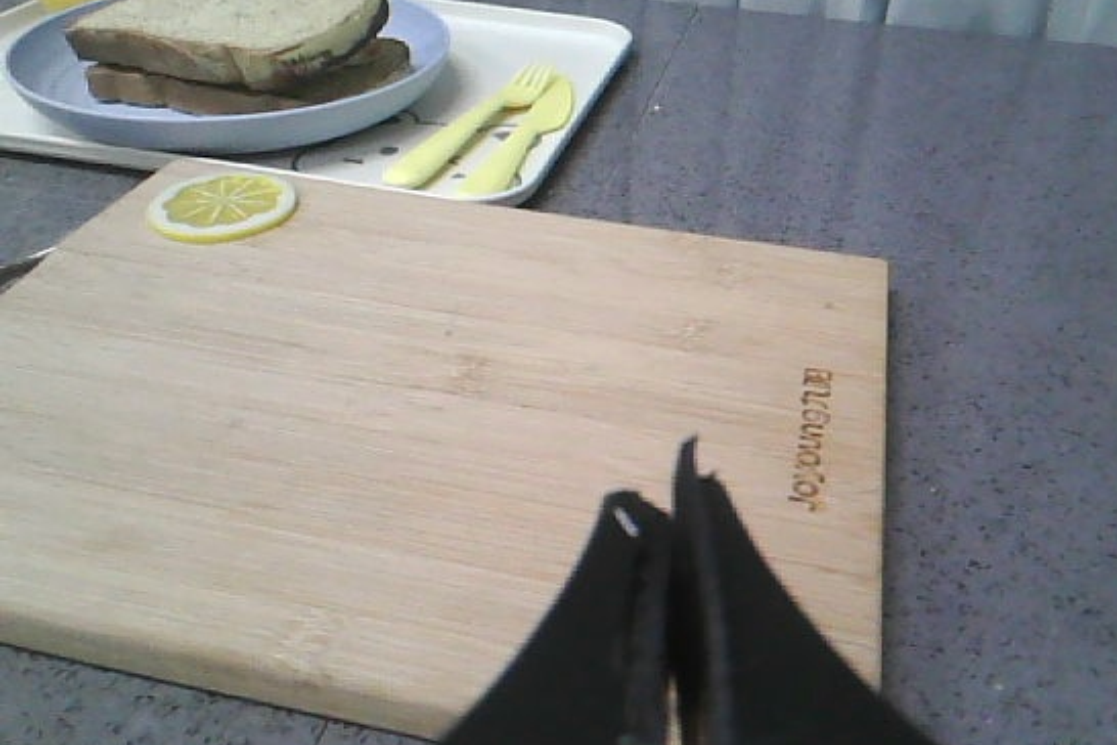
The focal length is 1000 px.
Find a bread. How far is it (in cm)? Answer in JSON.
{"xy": [238, 19], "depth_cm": 50.4}
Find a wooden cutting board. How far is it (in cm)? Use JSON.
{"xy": [311, 455], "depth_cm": 31.4}
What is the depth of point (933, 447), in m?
0.354
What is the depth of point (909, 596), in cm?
29.9
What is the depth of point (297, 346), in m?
0.359
